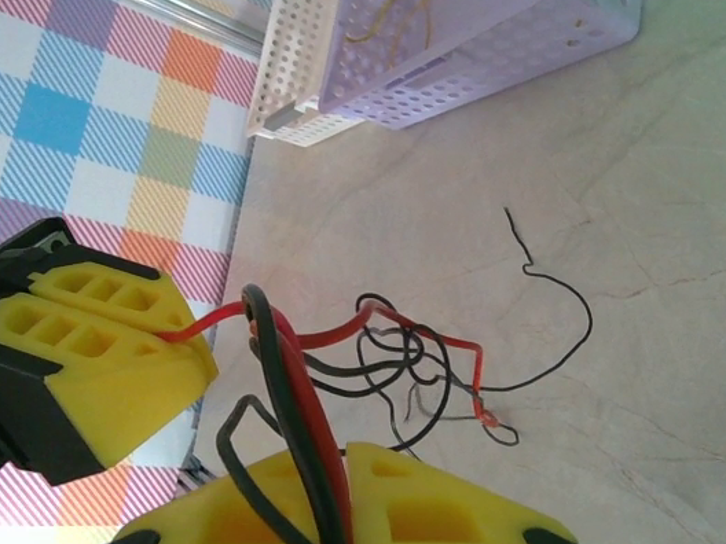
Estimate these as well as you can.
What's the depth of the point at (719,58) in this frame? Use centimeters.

The point at (719,58) sits about 28.3 cm away.

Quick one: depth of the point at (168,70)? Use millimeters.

Close to 863 mm.

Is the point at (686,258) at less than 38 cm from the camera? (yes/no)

Yes.

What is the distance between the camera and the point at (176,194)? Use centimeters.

Roughly 85.7 cm.

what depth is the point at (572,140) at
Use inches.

The camera is 13.7 in from the point at (572,140).

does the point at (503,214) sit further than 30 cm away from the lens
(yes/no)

Yes.

